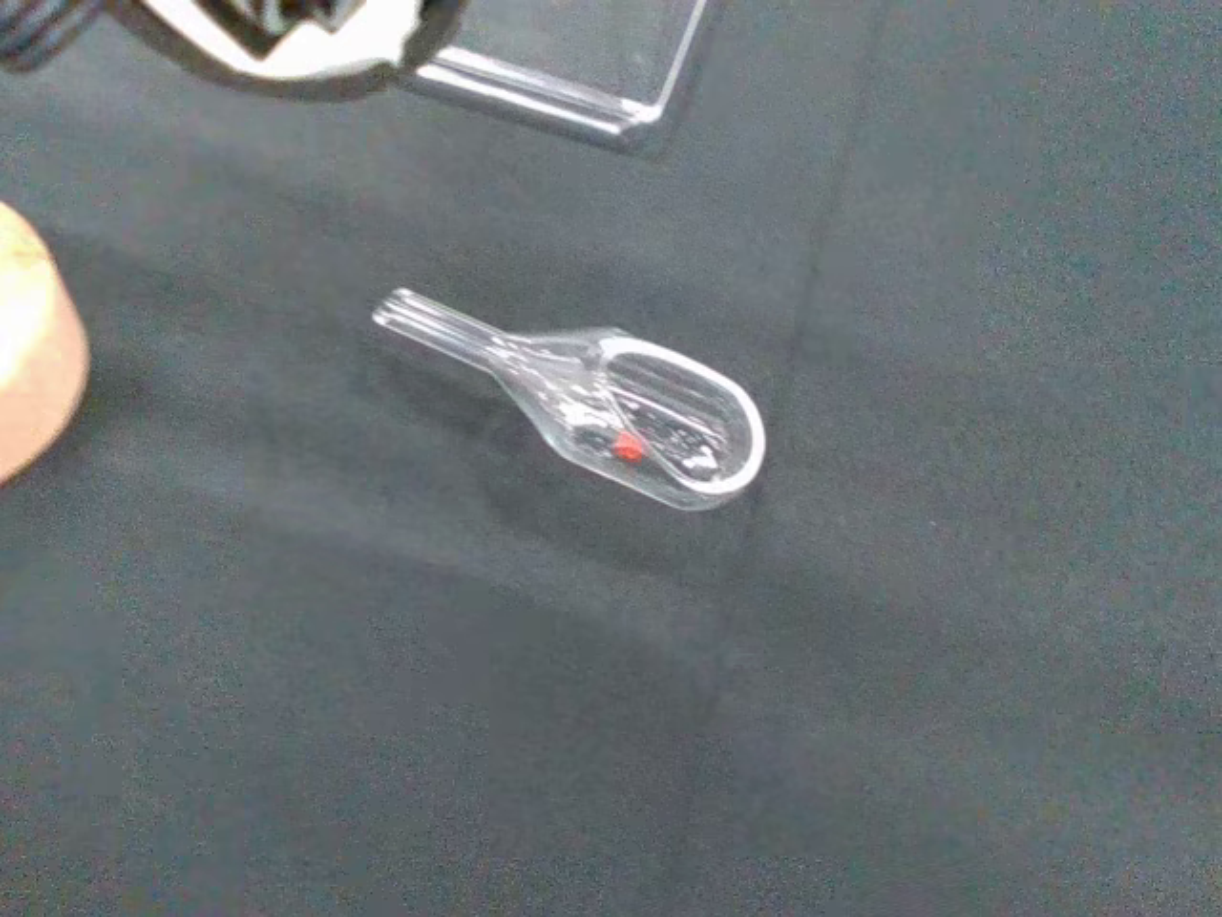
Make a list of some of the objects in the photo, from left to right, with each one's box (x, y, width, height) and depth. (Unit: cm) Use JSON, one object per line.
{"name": "round wooden object", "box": [0, 204, 90, 281], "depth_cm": 27.4}
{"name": "clear plastic scoop", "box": [374, 288, 392, 222], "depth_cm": 29.4}
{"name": "clear plastic tray", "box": [407, 0, 311, 151], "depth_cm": 37.8}
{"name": "small red object", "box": [613, 432, 32, 32], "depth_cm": 29.6}

